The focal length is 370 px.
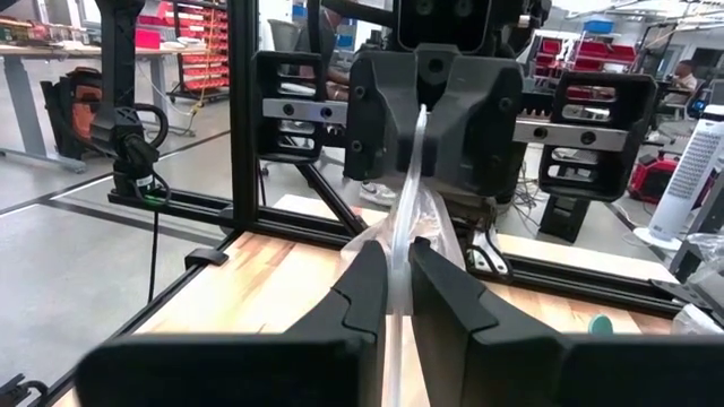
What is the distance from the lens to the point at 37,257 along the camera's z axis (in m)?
1.622

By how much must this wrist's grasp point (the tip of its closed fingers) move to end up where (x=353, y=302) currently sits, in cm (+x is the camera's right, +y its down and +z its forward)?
(-1.2, 0.1, -4.1)

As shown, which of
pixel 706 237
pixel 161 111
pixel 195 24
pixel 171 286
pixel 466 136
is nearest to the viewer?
pixel 466 136

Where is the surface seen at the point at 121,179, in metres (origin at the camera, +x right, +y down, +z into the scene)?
(-0.440, -0.039, 0.668)

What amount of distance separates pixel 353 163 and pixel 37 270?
196.5cm

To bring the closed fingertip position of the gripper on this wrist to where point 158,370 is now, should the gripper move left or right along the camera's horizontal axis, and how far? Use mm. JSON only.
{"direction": "left", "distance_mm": 29}

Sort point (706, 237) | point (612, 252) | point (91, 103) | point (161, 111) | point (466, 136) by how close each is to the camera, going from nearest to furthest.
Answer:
1. point (466, 136)
2. point (706, 237)
3. point (612, 252)
4. point (91, 103)
5. point (161, 111)

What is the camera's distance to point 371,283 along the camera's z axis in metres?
0.077

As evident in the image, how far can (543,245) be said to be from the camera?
27.61 inches

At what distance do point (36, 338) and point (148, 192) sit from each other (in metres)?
1.013

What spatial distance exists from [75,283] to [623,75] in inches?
74.89

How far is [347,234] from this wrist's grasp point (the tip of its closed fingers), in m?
0.548

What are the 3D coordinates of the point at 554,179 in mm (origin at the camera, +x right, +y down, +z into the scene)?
(96, -10, 179)

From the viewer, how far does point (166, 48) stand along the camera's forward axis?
313.4 cm

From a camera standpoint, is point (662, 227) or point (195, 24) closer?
point (662, 227)

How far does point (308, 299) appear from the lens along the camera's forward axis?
1.664ft

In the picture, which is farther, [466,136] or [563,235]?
[563,235]

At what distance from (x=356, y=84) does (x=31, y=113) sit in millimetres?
3196

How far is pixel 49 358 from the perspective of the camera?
1165 millimetres

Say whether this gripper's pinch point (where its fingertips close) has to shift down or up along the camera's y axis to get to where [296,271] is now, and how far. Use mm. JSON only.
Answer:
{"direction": "down", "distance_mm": 92}

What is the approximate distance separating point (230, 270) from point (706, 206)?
1.912m

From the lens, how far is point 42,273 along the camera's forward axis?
60.29 inches

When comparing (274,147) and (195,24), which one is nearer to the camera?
(274,147)

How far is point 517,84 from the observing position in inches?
5.97

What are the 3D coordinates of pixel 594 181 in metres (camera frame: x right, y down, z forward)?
(0.112, -0.009, 0.173)

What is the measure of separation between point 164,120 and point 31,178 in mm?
967

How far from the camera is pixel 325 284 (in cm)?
54.4
